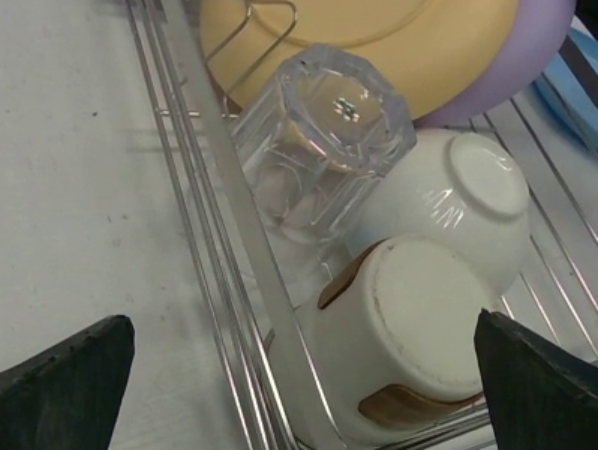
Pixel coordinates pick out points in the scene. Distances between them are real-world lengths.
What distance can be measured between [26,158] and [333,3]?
0.586 ft

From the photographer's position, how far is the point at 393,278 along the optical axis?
208 millimetres

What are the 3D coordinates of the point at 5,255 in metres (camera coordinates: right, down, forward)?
(-0.130, 0.014, 0.269)

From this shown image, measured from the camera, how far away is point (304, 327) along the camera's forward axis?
0.24 metres

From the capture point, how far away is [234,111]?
0.35 m

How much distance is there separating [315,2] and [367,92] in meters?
0.10

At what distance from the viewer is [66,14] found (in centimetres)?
36.3

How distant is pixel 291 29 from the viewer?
1.039ft

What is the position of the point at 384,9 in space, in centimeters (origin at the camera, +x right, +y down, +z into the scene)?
(4.6, -11.6, 31.0)

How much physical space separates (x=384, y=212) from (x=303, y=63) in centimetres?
9.5

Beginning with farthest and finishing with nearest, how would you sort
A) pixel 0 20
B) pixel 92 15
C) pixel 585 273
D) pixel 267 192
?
pixel 585 273 → pixel 92 15 → pixel 0 20 → pixel 267 192

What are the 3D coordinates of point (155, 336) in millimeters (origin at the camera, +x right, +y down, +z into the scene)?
(-67, 52, 278)

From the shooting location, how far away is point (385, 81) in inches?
10.22

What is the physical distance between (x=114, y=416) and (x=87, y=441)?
0.02m

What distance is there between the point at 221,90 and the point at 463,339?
0.715ft

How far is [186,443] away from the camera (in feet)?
0.85

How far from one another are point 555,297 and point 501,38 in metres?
0.20

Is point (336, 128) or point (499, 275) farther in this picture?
point (499, 275)

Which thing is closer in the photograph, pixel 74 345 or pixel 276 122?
pixel 74 345

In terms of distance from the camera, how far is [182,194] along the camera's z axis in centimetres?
32.6

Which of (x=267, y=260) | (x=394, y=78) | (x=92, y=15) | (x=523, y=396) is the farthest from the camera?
(x=92, y=15)

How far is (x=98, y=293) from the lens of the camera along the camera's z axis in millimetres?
278

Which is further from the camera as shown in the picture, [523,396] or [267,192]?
[267,192]
